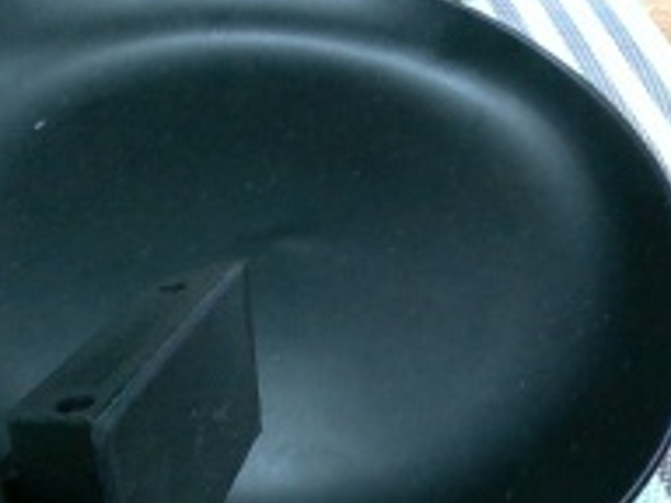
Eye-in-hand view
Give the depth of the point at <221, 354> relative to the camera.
9.1 cm

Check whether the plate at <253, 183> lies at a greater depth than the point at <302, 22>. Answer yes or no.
No

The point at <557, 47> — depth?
28.5 cm

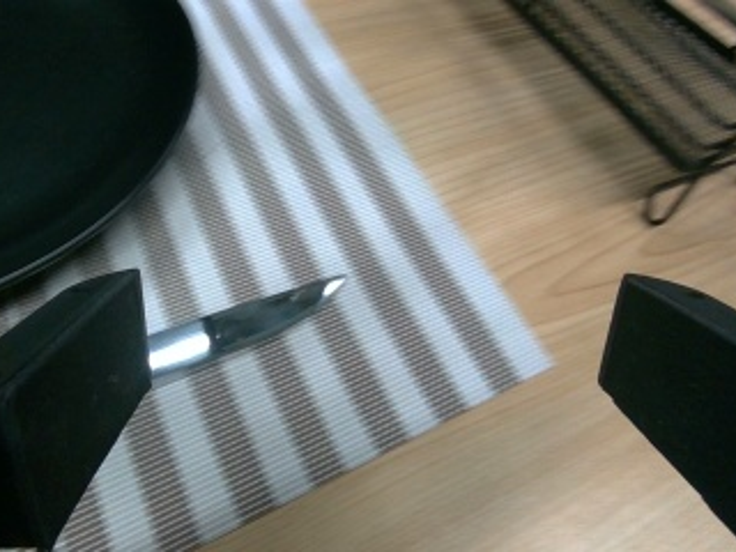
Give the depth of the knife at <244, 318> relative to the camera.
16.6 cm

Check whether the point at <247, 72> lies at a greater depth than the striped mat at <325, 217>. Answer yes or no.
Yes

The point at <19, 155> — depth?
17.8 cm

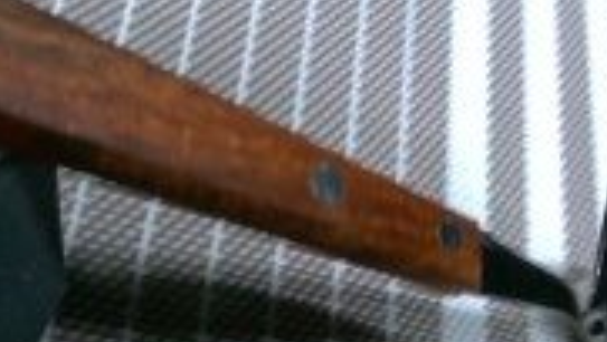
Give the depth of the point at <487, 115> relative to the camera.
17.4 cm

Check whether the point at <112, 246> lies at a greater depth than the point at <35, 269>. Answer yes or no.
Yes

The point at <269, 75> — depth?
14.8 cm

